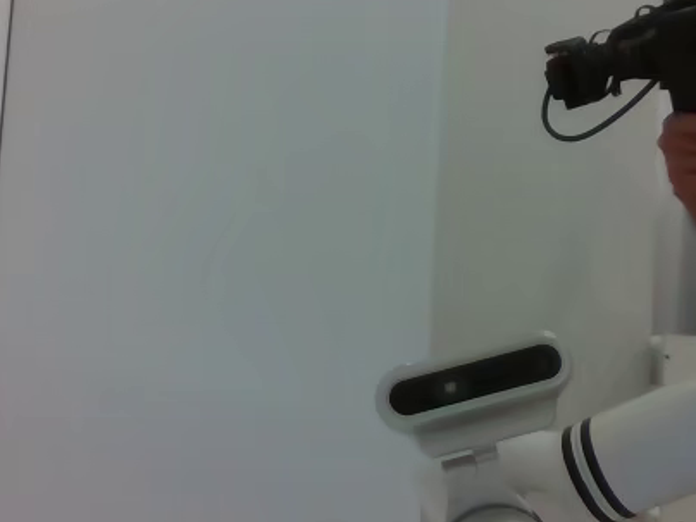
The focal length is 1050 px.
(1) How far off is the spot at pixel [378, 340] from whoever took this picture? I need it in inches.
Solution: Roughly 36.6 in.
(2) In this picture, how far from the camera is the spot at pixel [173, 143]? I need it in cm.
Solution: Somewhere near 92.2 cm.
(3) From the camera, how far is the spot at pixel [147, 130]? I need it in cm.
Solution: The spot at pixel [147, 130] sits about 92.0 cm away.
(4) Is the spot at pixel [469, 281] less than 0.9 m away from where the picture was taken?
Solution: No
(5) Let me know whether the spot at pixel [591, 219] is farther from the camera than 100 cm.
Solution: Yes
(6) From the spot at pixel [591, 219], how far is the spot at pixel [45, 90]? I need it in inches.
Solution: About 42.8 in apart.
